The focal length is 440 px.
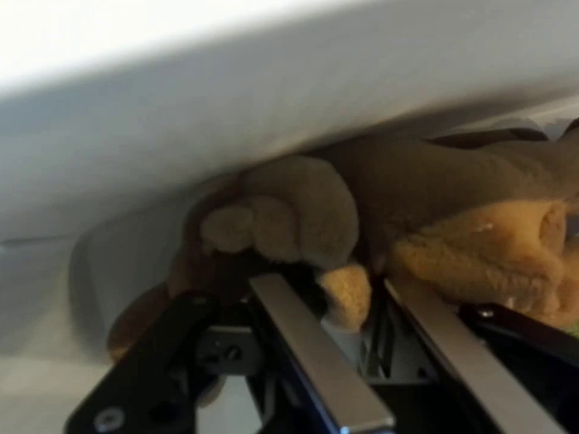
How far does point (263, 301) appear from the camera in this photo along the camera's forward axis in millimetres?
114

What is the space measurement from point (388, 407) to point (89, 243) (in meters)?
0.141

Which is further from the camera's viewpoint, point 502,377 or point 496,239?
point 496,239

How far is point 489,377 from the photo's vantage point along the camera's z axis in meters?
0.090

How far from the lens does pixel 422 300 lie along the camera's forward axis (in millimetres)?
121

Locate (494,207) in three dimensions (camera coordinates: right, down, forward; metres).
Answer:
(0.054, -0.003, 0.122)

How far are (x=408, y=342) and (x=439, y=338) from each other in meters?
0.017

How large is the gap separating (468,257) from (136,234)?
4.83 inches

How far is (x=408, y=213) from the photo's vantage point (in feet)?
0.420

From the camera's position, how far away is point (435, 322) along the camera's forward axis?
0.110 m

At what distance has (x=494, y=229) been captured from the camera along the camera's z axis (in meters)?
0.121

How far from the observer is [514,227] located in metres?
0.121

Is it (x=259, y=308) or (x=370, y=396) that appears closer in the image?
(x=370, y=396)

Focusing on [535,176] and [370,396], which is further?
[535,176]

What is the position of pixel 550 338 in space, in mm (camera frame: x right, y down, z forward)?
(64, 30, 114)

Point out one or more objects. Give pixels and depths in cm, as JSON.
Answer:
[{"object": "moose toy", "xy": [422, 186], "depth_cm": 12.8}]

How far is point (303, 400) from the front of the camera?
0.088m
